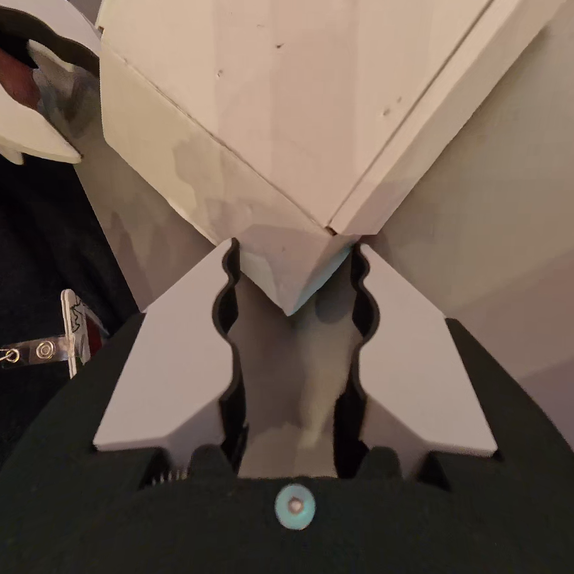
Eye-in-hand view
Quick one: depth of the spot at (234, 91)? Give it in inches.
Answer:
4.8 inches.
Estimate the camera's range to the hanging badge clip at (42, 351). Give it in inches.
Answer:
7.7 inches.
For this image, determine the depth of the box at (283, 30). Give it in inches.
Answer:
4.2 inches.
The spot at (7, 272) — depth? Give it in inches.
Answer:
8.6 inches.
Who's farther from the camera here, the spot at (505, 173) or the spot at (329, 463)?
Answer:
The spot at (329, 463).
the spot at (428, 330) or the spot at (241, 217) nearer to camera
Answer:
The spot at (428, 330).
